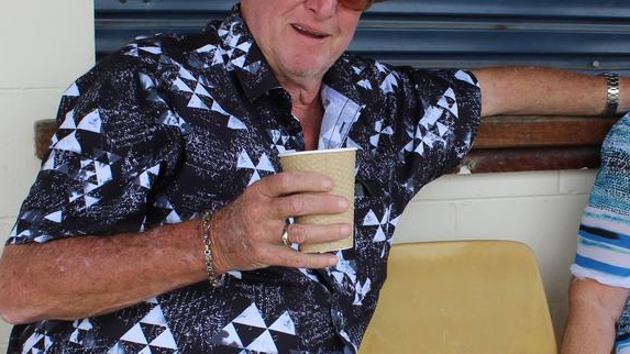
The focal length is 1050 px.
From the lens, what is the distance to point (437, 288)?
7.92 ft

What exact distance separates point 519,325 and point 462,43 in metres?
0.82

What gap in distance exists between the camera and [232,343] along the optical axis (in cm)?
184

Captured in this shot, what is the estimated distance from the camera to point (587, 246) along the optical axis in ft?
8.00

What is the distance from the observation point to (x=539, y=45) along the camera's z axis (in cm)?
290

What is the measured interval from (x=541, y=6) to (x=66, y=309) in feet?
5.51

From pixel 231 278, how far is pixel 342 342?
0.94ft

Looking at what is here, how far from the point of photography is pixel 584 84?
2513mm

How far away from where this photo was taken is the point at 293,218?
1.53 metres

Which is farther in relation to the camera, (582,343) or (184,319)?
(582,343)

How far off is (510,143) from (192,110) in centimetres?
102

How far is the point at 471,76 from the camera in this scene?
2388 millimetres

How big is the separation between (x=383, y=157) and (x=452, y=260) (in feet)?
1.38

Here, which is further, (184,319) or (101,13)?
(101,13)

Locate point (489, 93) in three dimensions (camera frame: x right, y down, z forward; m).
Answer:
(0.40, -0.19, 2.40)

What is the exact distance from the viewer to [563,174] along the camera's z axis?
8.93 feet

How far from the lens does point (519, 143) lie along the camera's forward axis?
2.60m

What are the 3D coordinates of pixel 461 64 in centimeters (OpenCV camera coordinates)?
(40, -31, 284)

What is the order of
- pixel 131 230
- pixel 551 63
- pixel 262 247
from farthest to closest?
pixel 551 63, pixel 131 230, pixel 262 247

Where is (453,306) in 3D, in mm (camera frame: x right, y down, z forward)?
(319, 297, 2416)

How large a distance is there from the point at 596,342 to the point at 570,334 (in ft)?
0.20

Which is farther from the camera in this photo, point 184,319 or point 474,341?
point 474,341

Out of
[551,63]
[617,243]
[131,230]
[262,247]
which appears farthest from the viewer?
[551,63]
